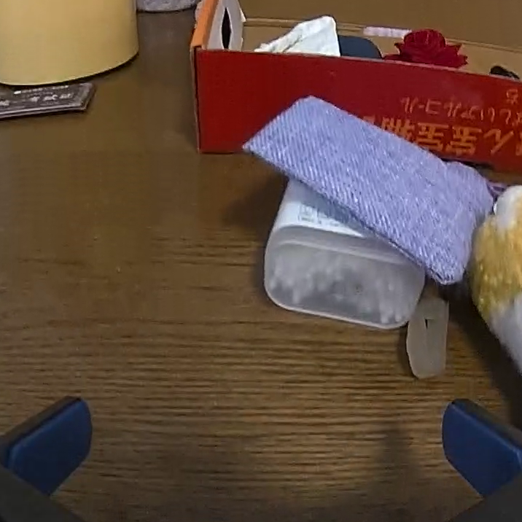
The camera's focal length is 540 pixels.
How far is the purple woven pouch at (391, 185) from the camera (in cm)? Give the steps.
True size ≈ 9.4 cm
Edge pixels: (277, 114), (473, 236)
Size in pixels = √((473 - 277)² + (236 - 114)²) = 231 px
Distance from the camera = focal length × true size / size in pixels = 540 × 9.4 / 231 = 22.0 cm
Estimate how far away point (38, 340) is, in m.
0.209
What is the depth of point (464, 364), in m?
0.209
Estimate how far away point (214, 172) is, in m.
0.308
